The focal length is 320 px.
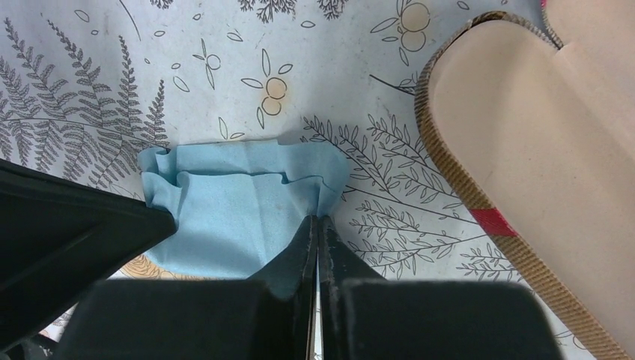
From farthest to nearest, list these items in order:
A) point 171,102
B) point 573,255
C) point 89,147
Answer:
1. point 89,147
2. point 171,102
3. point 573,255

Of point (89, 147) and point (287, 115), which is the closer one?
point (287, 115)

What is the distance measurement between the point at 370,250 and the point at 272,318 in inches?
4.51

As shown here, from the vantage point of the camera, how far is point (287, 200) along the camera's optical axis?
152 millimetres

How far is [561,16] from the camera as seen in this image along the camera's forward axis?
10.6cm

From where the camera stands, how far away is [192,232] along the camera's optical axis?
0.568 ft

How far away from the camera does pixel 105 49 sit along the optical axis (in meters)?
0.156

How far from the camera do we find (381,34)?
0.122 m

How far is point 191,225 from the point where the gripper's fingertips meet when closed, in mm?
72

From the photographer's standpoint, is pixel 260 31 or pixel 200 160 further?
pixel 200 160

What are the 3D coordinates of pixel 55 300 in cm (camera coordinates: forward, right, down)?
(13.2, -10.9, 4.8)

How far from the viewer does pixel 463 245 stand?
138mm

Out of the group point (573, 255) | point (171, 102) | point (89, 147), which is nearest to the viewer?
point (573, 255)

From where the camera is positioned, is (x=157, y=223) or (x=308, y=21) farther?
(x=157, y=223)

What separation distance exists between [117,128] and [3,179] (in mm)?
65

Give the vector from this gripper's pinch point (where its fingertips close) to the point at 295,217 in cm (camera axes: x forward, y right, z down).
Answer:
(0.4, -1.1, -0.3)

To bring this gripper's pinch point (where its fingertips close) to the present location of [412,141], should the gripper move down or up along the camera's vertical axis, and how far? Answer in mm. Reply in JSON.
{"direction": "up", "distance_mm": 35}

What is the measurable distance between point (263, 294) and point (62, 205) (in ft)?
0.435

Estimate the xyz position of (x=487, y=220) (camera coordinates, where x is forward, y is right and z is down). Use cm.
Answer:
(8.5, 4.4, 1.0)

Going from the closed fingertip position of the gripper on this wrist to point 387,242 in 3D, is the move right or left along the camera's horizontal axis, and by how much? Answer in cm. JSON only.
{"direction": "right", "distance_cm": 3.1}

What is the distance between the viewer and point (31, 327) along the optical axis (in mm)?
123

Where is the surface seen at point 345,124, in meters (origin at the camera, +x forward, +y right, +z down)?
(0.136, 0.010, -0.025)

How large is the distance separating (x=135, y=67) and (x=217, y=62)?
4.6 cm

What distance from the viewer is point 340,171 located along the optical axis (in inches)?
5.54

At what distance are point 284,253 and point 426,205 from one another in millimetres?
68

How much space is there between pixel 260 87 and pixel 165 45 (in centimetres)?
5.0

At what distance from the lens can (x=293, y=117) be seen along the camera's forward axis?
0.463 ft
